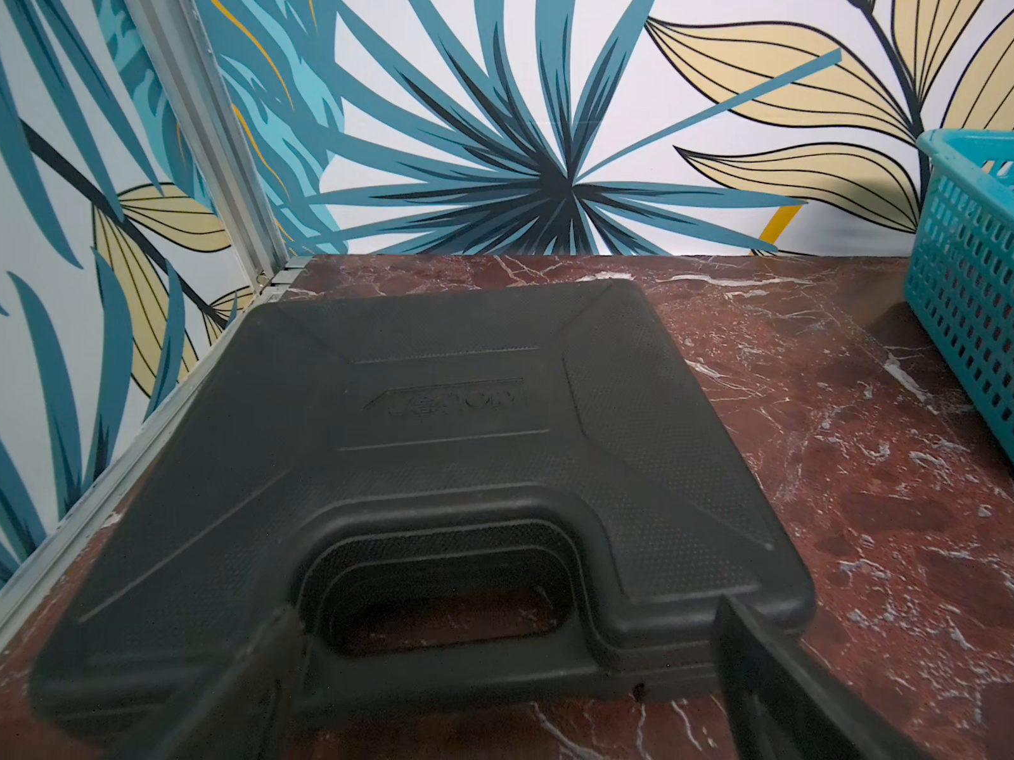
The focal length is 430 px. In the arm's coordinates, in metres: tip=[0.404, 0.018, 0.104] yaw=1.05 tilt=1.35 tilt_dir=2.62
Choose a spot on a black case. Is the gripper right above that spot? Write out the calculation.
Black case: at (462, 406)
Going straight down, the gripper lands at: (507, 699)
Offset right in the picture ≈ -0.019 m
Offset up in the picture ≈ 0.090 m
Picture right, in the arm's axes = (cos(yaw), sin(yaw)) = (cos(1.05), sin(1.05)) = (0.498, 0.867)
Picture up, in the arm's axes = (-sin(yaw), cos(yaw)) = (-0.867, 0.498)
Move = offset right * picture right + offset up * picture up = -0.019 * (0.498, 0.867) + 0.090 * (-0.867, 0.498) = (-0.087, 0.028) m
Target = tip + move = (0.404, 0.018) + (-0.087, 0.028) = (0.317, 0.046) m
Distance to move = sqrt((-0.087)^2 + 0.028^2) = 0.091 m
Lined up (within 0.02 m)? 0.091 >= 0.02, so no
